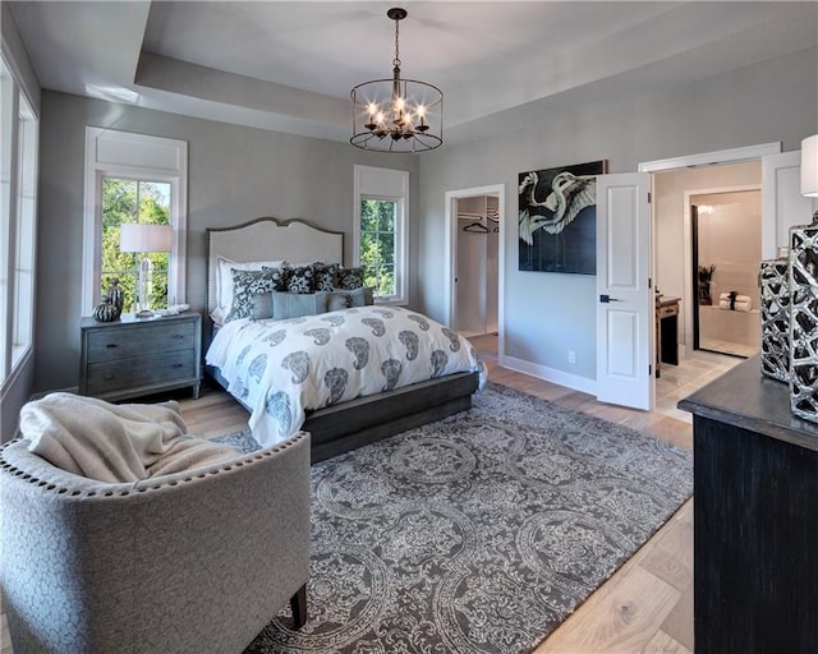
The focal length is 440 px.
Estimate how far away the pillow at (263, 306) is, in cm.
392.6
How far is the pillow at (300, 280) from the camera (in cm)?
426.6
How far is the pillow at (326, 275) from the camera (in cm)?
442.2
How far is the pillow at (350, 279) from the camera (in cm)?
465.2
